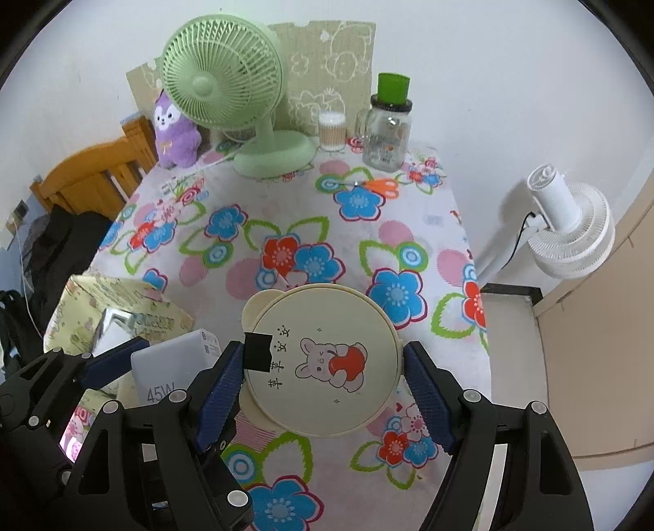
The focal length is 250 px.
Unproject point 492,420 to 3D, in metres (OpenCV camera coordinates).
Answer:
(0.052, 0.044, 0.056)

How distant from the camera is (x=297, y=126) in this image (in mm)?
504

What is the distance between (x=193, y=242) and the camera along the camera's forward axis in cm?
36.2

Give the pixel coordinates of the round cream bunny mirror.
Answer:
[325, 359]

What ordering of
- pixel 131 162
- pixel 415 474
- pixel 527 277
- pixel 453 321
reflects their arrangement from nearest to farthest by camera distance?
pixel 415 474 < pixel 453 321 < pixel 131 162 < pixel 527 277

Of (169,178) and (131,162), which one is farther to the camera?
(131,162)

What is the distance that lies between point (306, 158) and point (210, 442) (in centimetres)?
48.2

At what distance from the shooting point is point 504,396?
0.837m

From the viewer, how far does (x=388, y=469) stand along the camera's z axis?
0.202m

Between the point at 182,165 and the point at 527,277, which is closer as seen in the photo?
the point at 182,165

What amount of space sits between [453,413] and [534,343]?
1389 mm

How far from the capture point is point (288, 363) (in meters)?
0.108

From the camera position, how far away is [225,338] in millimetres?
282

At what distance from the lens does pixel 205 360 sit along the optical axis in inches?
4.68

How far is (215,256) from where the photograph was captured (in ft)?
1.135

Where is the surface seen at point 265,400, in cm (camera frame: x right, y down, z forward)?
(-2.7, 5.5, 10.2)

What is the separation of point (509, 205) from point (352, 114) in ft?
1.788

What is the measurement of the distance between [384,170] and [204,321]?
0.399m
